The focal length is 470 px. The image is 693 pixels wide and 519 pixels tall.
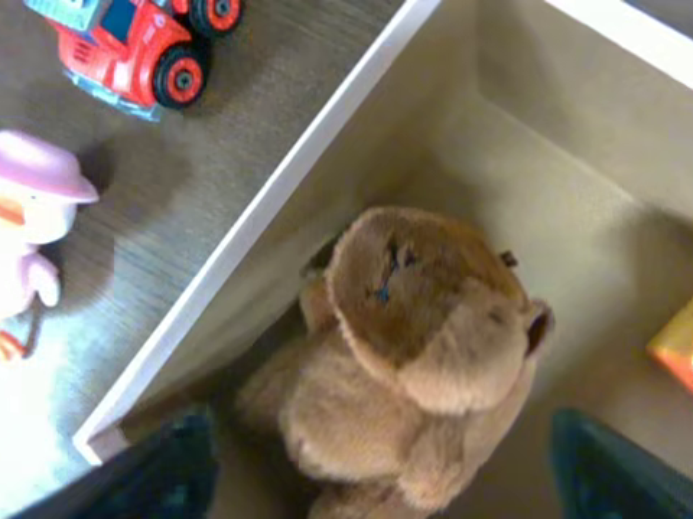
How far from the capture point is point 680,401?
0.18 m

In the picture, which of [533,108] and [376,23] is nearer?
[533,108]

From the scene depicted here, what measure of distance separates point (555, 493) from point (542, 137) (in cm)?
15.9

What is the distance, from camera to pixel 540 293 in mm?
205

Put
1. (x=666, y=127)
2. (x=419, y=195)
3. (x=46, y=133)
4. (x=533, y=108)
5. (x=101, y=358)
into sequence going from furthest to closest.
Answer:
1. (x=46, y=133)
2. (x=101, y=358)
3. (x=419, y=195)
4. (x=533, y=108)
5. (x=666, y=127)

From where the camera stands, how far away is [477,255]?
0.14 metres

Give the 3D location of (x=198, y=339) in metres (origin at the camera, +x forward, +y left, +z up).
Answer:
(0.160, 0.048, -0.027)

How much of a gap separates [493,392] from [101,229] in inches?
9.45

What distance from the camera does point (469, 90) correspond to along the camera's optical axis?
0.698 feet

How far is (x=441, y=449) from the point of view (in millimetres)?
134

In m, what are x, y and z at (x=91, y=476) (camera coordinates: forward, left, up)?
(0.067, 0.035, -0.030)

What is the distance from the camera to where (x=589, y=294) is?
0.20 m

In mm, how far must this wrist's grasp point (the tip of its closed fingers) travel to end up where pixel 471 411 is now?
49

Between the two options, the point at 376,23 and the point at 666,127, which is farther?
the point at 376,23

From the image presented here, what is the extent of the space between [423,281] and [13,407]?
0.27 metres

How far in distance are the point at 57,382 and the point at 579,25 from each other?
30.4 cm

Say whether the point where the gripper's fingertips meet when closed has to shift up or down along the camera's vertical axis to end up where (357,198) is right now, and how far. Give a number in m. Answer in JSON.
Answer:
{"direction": "up", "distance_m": 0.060}

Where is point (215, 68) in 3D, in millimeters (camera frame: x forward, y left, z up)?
(268, 72, 107)

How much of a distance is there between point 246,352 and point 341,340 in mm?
69

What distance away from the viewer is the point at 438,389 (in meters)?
0.13

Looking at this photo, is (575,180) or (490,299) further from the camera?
(575,180)

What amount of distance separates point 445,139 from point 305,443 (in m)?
0.15

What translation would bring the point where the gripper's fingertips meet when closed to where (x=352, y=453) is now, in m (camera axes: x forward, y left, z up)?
(0.049, 0.006, -0.025)

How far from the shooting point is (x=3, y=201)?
0.767ft

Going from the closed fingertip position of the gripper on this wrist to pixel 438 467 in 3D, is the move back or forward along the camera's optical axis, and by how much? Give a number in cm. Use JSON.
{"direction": "forward", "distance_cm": 3.9}

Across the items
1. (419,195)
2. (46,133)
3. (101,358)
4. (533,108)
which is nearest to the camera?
(533,108)

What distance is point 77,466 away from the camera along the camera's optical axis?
0.878 feet
